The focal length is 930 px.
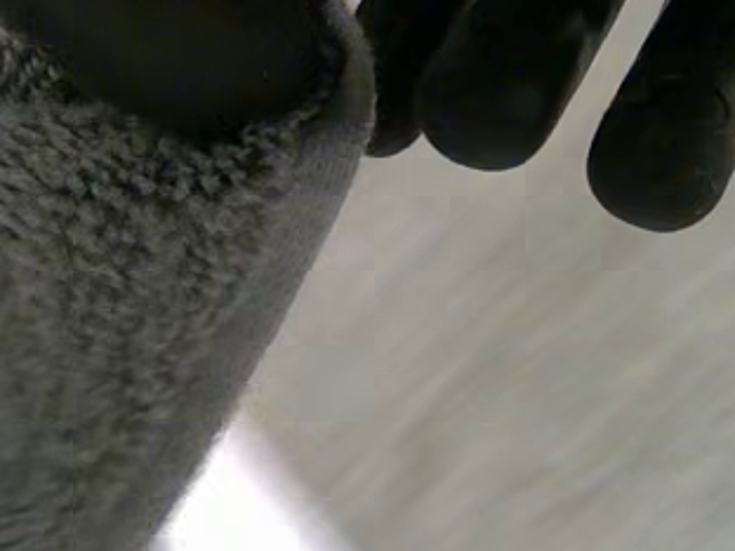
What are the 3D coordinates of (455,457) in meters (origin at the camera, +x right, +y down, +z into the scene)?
(0.063, 0.130, 0.674)

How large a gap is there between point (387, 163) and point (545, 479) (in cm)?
26.6

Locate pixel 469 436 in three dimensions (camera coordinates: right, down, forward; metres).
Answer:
(0.073, 0.115, 0.671)

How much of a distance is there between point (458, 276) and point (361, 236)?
0.088m

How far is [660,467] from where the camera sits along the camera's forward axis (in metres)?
0.609

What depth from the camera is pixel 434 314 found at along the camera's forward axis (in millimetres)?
696

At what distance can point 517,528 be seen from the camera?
2.124ft

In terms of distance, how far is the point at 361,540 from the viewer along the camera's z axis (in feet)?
2.291

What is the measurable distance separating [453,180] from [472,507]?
239 mm

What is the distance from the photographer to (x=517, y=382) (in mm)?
661

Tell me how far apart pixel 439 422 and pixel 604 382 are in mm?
124

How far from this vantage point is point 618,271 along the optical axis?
638mm

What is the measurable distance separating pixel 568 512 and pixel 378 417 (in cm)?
15.6

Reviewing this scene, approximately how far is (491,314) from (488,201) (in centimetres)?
8.4

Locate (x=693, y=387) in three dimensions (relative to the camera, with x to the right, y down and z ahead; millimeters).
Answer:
(212, 72, 606)

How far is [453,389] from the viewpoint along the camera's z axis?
682 mm

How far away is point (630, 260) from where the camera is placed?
2.084ft

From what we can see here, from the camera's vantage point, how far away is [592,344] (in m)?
0.640
